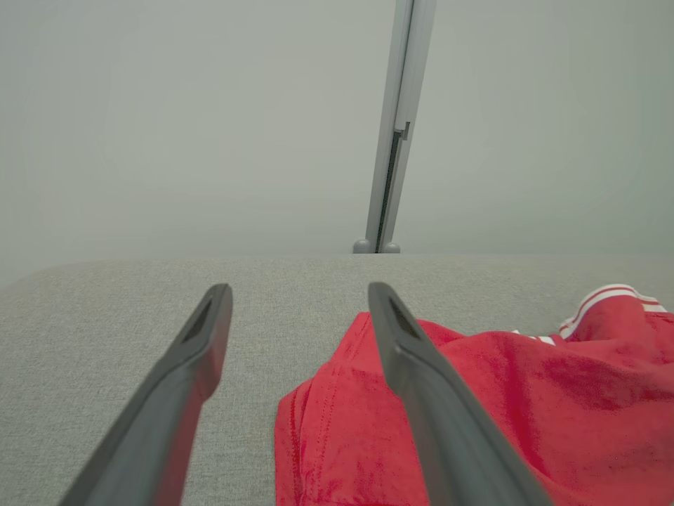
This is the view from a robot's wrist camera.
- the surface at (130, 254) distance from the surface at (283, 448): 73.1 centimeters
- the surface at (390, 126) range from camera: 72.6 centimeters
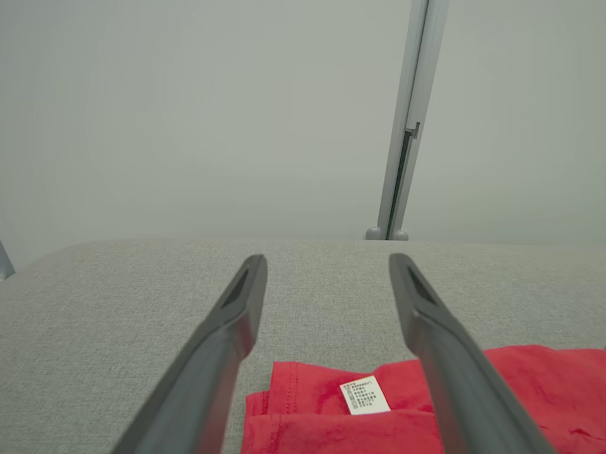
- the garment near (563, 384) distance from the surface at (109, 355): 36.1 centimeters
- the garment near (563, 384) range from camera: 20.1 centimeters
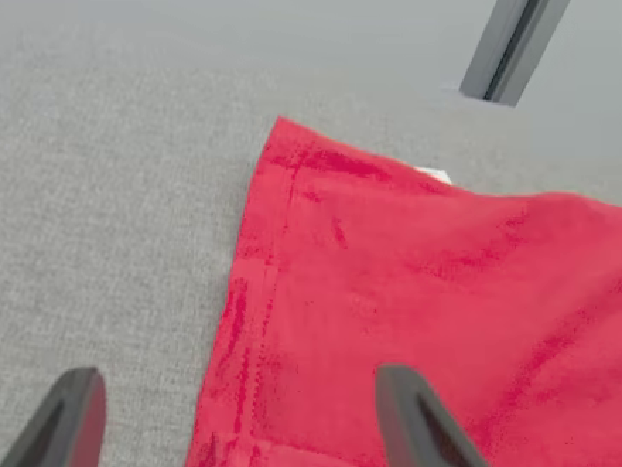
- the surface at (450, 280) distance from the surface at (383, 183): 5.5 centimeters
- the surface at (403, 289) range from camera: 25.0 centimeters
